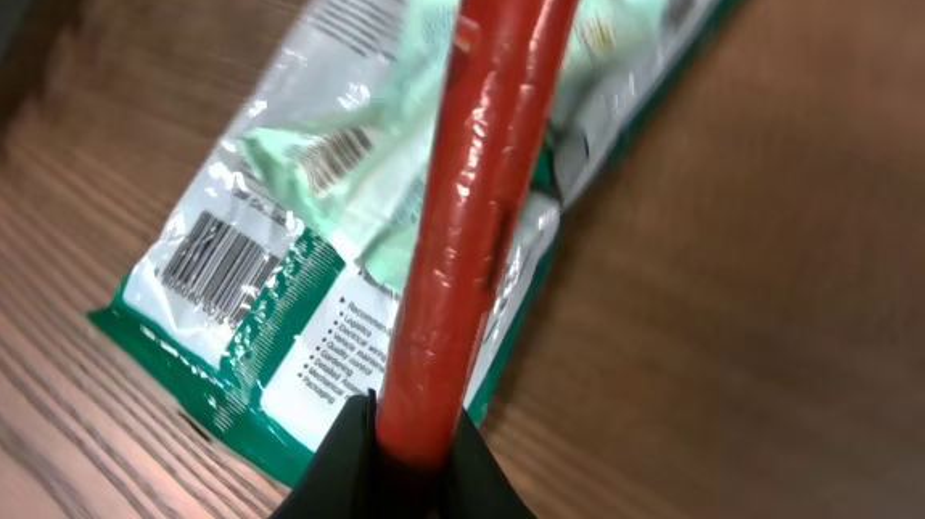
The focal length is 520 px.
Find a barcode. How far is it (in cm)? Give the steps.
Position in the image: (219, 269)
Edge pixels: (195, 304), (242, 235)
Size in the image = sqrt((242 - 195)^2 + (304 - 235)^2) = 83 px
True size ≈ 3.0 cm
Distance = focal length * true size / size in the image = 520 * 3.0 / 83 = 18.8 cm
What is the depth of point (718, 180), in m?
0.165
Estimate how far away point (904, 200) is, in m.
0.151
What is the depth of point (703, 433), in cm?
15.3
